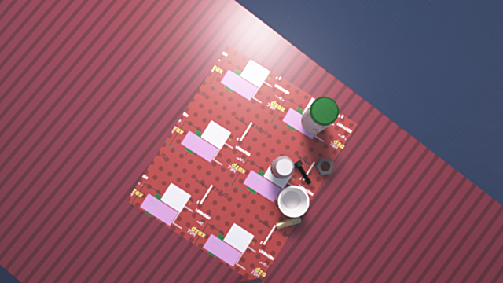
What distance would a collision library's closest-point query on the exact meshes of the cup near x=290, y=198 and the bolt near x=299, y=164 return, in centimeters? 2.2
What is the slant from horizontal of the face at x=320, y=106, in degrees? 0
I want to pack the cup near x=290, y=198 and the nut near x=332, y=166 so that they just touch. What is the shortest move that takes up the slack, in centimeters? 5.5
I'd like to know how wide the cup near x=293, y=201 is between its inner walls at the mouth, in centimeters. 5.4
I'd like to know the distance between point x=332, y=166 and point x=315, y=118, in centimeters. 15.2
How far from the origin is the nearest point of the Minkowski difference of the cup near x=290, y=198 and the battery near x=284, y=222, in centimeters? 1.3
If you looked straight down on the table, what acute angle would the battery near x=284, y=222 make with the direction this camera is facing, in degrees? 74
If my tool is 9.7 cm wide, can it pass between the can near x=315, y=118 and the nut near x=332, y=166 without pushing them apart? no
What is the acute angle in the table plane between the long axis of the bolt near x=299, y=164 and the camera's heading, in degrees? 31
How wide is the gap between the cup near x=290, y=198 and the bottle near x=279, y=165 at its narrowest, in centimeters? 1.7
